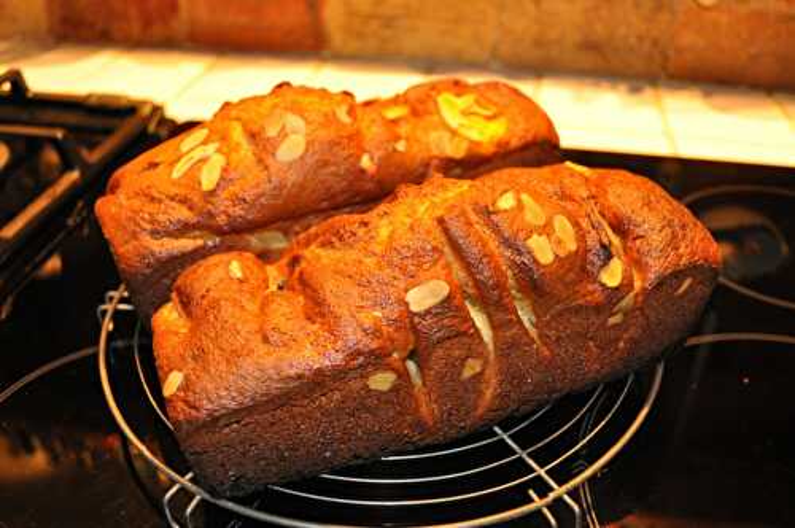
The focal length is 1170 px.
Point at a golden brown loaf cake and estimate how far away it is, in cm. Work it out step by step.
Location: (425, 317)
Endpoints: (167, 398), (706, 231)
Span in the image = sqrt((706 - 167)^2 + (398 - 231)^2) = 564 px
Actual span ≈ 23.0 cm
Distance from the camera = focal length * actual span / span in the image = 1170 * 23.0 / 564 = 47.7 cm
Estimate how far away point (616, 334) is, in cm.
50.4
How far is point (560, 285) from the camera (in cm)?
48.0
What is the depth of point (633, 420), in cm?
52.0
